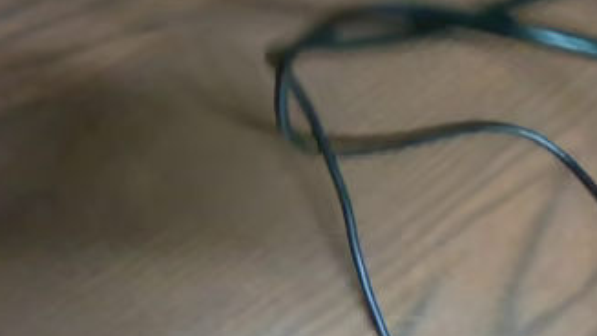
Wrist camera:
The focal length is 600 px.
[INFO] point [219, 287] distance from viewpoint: 280 millimeters.
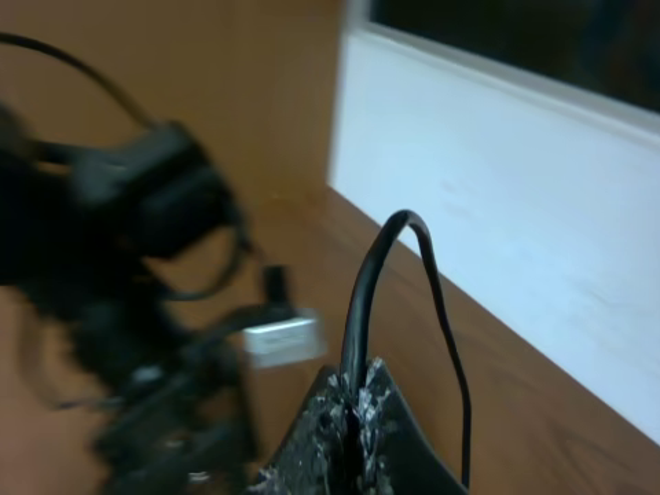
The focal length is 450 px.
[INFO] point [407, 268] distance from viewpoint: 866 millimeters.
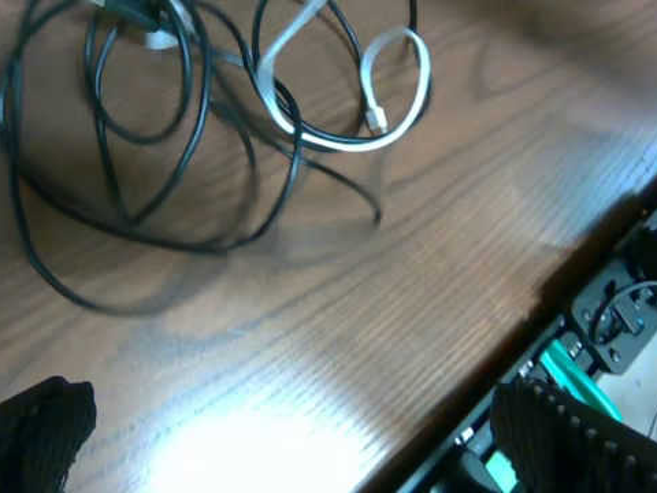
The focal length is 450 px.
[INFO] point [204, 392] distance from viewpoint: 269 millimeters.
